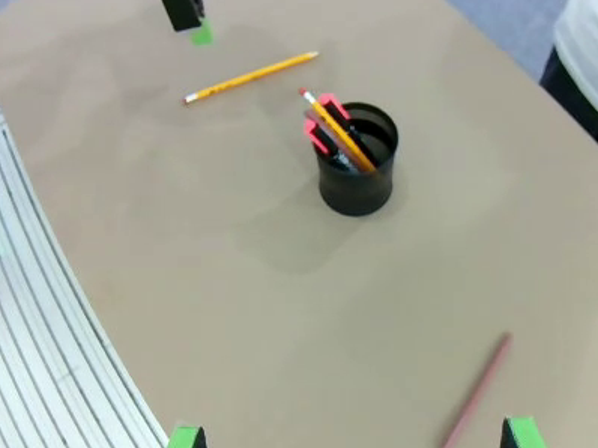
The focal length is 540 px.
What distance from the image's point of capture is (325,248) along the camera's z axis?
0.583m

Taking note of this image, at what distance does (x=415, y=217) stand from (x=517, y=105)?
0.207 metres

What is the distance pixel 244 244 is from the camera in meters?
0.595

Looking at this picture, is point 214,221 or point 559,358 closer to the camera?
point 559,358

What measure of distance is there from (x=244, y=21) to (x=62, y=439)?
0.626 metres

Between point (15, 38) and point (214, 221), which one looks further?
point (15, 38)

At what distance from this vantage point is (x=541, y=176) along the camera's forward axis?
593 millimetres

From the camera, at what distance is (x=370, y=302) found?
555mm

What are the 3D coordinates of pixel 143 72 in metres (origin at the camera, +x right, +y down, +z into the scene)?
(-0.213, -0.208, 0.708)

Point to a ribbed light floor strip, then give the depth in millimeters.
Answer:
[32, 420], 676 millimeters

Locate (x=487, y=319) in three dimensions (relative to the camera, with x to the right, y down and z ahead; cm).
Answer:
(19.5, 9.7, 53.5)

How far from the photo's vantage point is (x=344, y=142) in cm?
52.3

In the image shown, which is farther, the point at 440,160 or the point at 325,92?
the point at 325,92

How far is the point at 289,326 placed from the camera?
1.819 ft

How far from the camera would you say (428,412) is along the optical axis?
50.5 centimetres

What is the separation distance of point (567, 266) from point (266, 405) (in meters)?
0.356

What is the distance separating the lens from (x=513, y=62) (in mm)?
660

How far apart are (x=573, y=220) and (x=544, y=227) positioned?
3.9 cm
